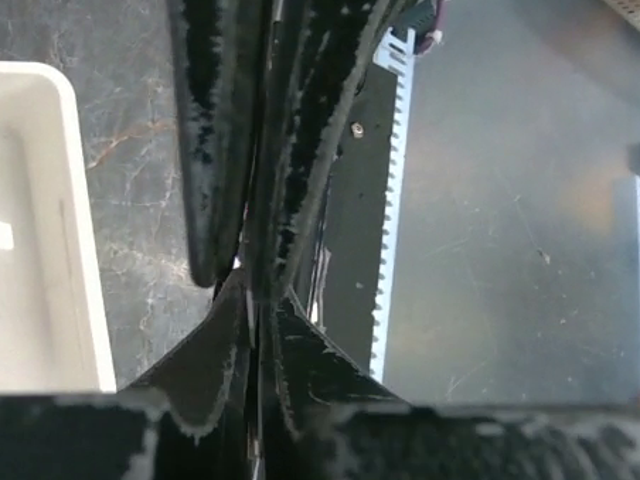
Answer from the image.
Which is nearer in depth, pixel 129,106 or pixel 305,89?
pixel 305,89
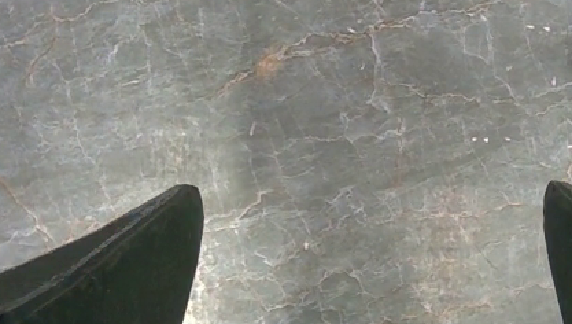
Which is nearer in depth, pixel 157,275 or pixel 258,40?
pixel 157,275
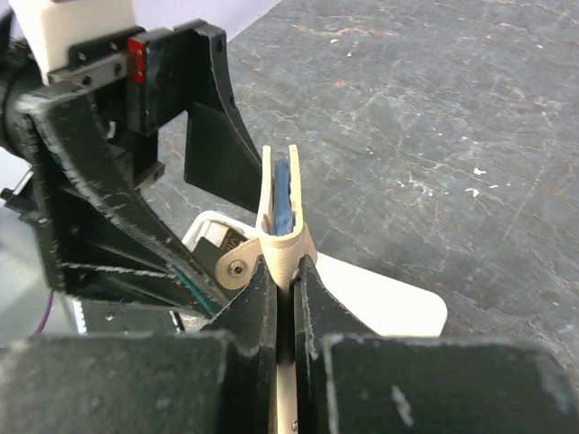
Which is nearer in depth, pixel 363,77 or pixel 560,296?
pixel 560,296
